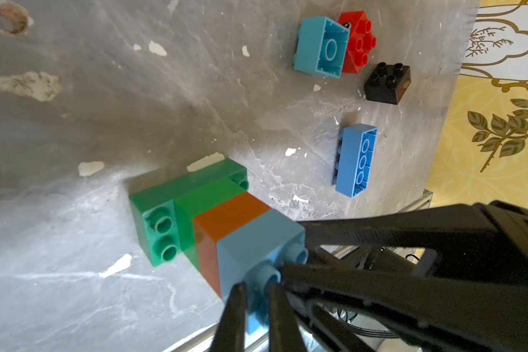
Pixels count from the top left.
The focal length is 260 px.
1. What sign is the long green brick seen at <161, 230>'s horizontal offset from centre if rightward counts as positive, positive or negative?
Negative
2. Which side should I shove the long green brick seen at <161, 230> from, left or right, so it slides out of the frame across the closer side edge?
Right
